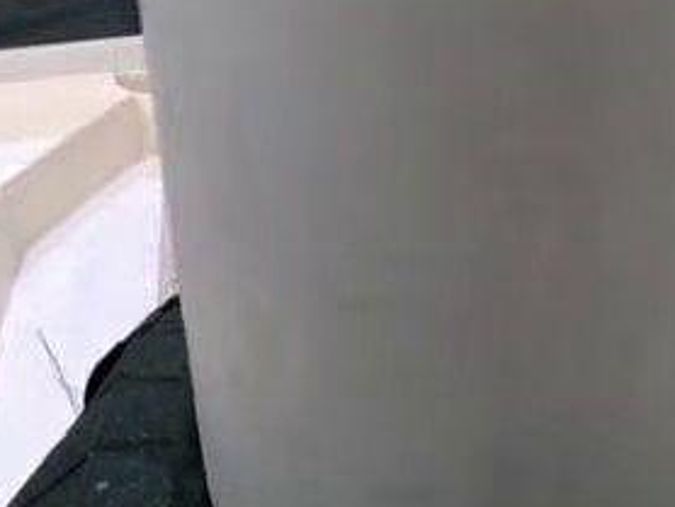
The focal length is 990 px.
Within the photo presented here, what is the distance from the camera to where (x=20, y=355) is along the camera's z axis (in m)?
0.331

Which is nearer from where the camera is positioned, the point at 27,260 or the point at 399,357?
the point at 399,357

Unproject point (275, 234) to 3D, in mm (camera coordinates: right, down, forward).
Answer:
(-3, -1, 53)

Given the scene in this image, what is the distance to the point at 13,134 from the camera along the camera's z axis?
0.460 meters

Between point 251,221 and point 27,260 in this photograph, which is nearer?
point 251,221

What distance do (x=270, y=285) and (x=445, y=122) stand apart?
0.52 inches

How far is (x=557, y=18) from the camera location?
48 millimetres

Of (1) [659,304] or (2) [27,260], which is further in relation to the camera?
(2) [27,260]

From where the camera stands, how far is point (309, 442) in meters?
0.056

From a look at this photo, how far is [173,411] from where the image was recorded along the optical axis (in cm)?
7.2

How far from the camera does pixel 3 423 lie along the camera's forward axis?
30.4cm

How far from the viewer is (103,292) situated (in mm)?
357

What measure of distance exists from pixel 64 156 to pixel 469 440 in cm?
38.4

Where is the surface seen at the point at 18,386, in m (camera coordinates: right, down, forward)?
(-0.102, 0.043, 0.318)

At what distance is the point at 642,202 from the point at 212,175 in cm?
2.3

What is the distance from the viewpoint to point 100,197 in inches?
16.13

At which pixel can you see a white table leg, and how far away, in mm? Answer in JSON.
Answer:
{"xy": [472, 154], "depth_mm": 50}
